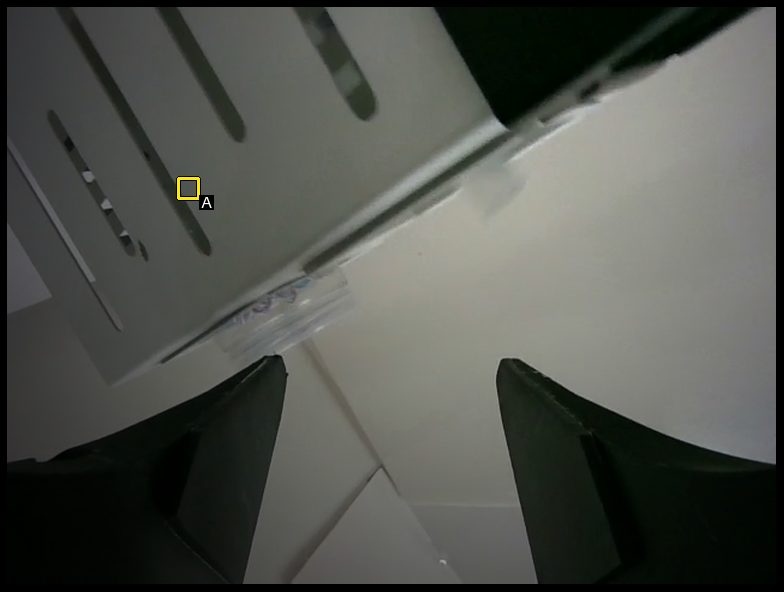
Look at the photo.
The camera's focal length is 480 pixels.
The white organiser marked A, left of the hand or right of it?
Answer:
left
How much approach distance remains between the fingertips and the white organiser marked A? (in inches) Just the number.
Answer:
0.7
